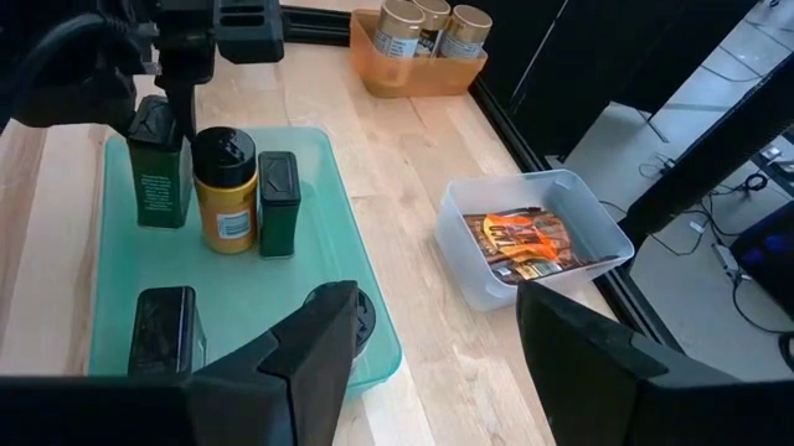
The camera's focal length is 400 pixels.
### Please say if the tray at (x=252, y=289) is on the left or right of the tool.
left

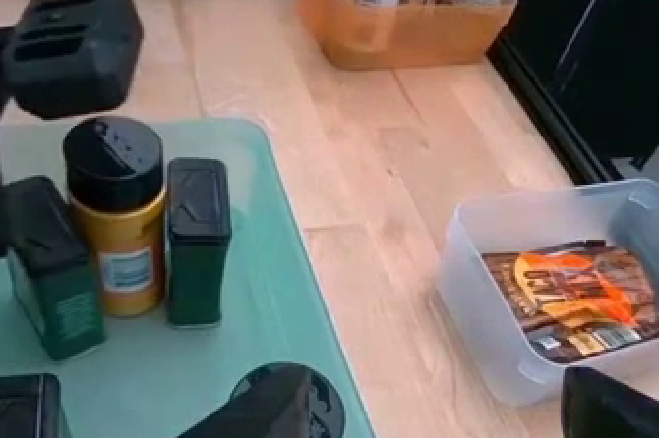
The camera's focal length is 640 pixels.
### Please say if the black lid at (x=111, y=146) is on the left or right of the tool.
left

